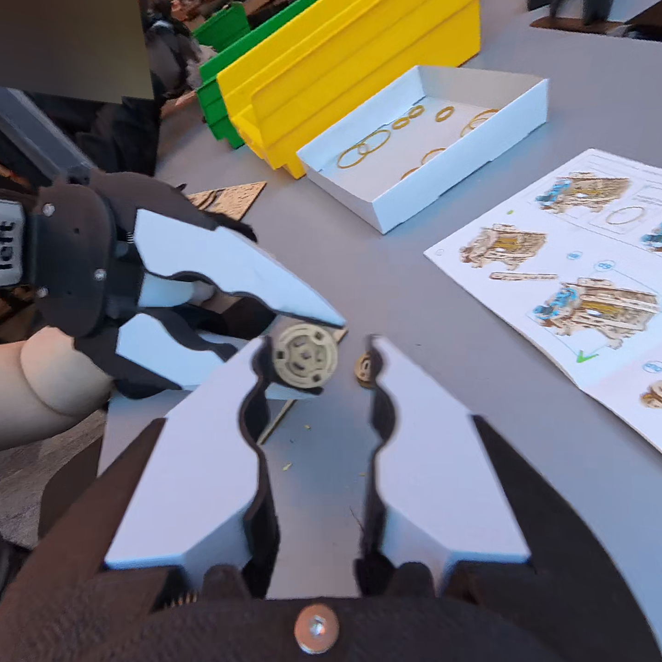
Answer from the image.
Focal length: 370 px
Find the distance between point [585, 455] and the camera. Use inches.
Point [585, 455] sits about 6.5 in away.
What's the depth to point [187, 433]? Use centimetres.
That's 8.5 cm.
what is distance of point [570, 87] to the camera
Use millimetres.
Point [570, 87] sits about 360 mm away.
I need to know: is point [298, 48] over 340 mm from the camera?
Yes.
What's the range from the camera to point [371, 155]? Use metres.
I'd estimate 0.440 m.
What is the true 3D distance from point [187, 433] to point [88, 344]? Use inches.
They're about 5.3 in apart.
